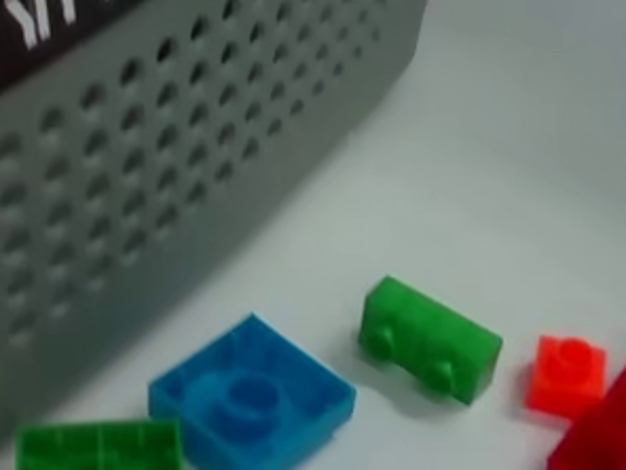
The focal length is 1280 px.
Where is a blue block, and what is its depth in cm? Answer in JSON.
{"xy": [252, 401], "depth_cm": 27.7}
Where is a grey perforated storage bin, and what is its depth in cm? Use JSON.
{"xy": [37, 1], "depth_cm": 20.3}
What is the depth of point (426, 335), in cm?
28.8
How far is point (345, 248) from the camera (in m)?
0.33
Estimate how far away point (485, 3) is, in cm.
42.8
